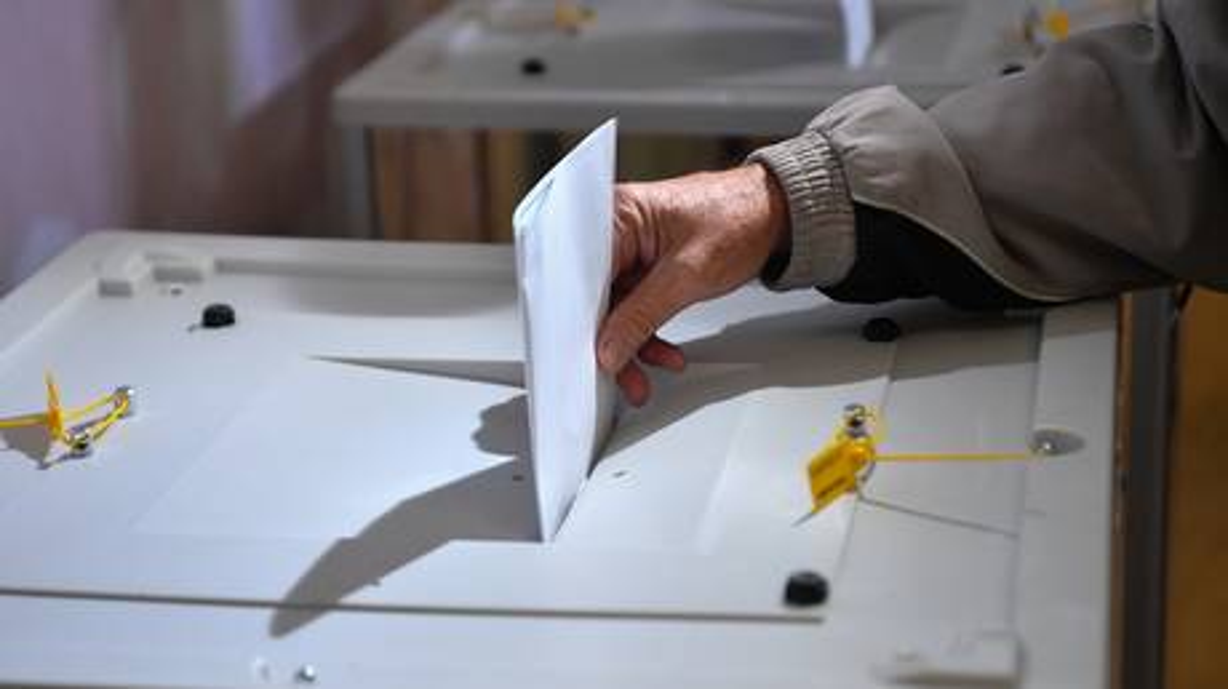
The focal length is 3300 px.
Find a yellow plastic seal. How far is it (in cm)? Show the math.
Position in the image: (866, 455)
Opposite edges: (807, 463), (1031, 452)
Size in the image = √((1031 - 807)² + (463 - 452)²) = 224 px
Physical size ≈ 10.6 cm
Distance from the camera = focal length × physical size / size in the image = 3300 × 10.6 / 224 = 156.2 cm
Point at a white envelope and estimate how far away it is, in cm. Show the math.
Position in the image: (567, 319)
Opposite edges: (551, 538), (593, 132)
Size in the image = √((593 - 551)² + (538 - 132)²) = 408 px
Physical size ≈ 19.6 cm
Distance from the camera = focal length × physical size / size in the image = 3300 × 19.6 / 408 = 158.5 cm
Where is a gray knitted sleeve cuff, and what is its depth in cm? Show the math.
Position in the image: (812, 212)
Opposite edges: (804, 132), (818, 287)
Size in the image = √((818 - 804)² + (287 - 132)²) = 156 px
Physical size ≈ 8.2 cm
Distance from the camera = focal length × physical size / size in the image = 3300 × 8.2 / 156 = 173.5 cm
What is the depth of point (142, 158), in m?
2.207
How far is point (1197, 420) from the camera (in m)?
2.318
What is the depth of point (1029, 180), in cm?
174.4
